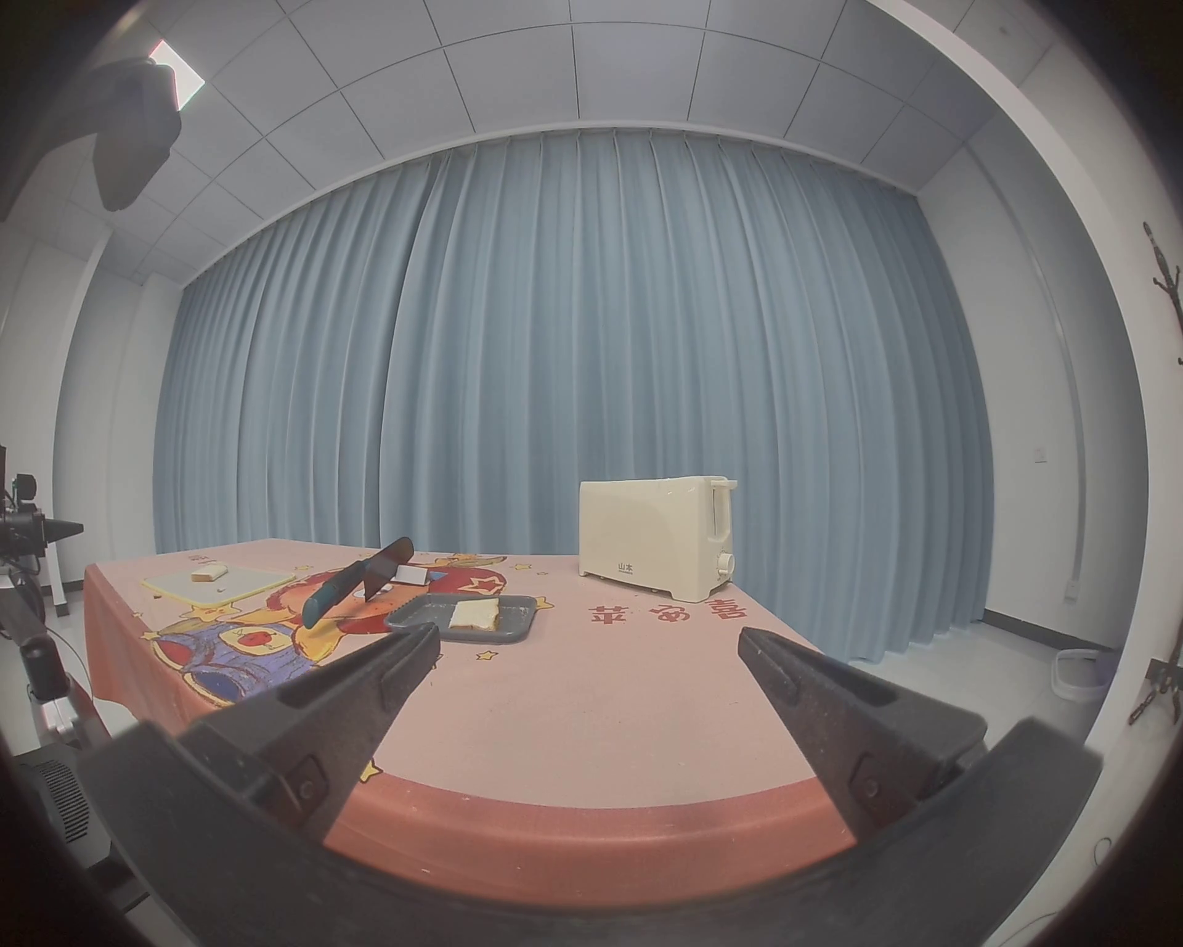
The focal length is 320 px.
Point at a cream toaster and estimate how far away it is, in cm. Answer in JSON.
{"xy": [650, 534], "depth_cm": 42.6}
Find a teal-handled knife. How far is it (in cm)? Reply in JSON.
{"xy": [376, 570], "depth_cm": 38.4}
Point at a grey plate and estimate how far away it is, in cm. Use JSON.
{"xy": [433, 606], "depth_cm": 36.9}
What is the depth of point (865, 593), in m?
1.105
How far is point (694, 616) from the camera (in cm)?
34.2
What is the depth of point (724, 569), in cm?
40.7
